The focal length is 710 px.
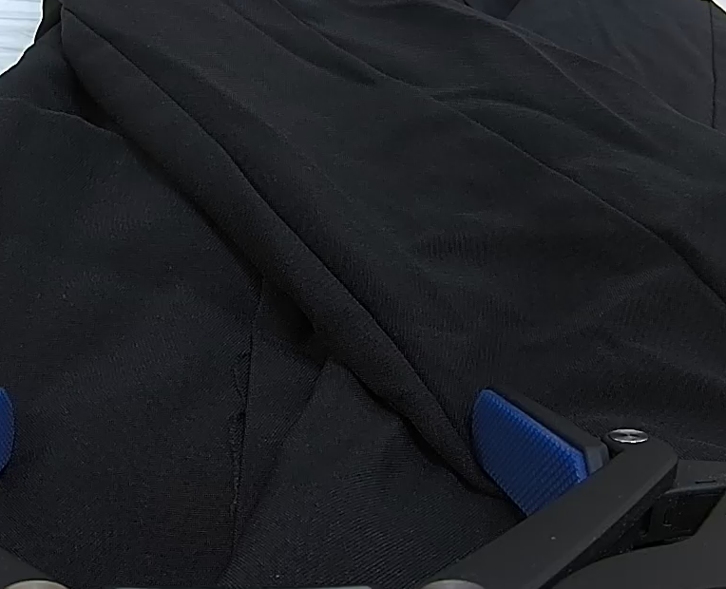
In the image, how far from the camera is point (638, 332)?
0.143 meters

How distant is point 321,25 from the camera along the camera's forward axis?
243mm

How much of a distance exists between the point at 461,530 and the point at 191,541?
0.049m

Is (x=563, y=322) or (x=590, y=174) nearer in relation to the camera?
(x=563, y=322)

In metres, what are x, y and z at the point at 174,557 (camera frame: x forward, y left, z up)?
(0.120, 0.033, -0.049)

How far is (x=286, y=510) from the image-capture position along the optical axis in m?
0.120

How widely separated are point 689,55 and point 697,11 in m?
0.076

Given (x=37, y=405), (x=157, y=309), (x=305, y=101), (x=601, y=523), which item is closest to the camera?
(x=601, y=523)

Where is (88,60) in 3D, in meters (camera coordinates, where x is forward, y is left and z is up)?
(0.204, 0.086, 0.074)

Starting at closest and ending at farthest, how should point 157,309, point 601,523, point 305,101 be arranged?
point 601,523
point 157,309
point 305,101

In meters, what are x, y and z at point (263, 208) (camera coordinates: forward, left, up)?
(0.163, 0.023, 0.020)

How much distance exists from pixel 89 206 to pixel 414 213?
0.274ft

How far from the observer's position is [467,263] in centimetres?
15.7

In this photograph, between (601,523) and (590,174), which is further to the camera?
(590,174)

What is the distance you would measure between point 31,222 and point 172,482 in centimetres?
8.1

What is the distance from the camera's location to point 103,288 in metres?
0.160

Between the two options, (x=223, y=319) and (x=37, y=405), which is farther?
(x=223, y=319)

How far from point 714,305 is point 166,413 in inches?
4.70

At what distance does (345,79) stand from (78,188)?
0.088 metres

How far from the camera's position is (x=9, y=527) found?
0.115 meters

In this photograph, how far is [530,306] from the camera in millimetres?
150

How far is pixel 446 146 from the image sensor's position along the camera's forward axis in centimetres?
18.5

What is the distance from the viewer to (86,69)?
203mm
